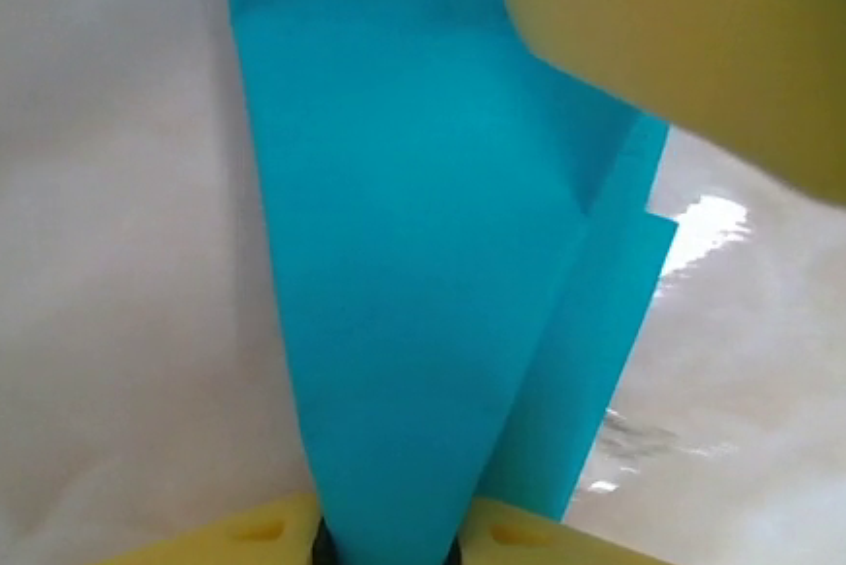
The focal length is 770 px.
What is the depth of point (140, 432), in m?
0.09
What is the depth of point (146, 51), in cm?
8.2
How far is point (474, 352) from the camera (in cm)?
8.2
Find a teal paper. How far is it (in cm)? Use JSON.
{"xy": [464, 235], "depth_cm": 8.1}
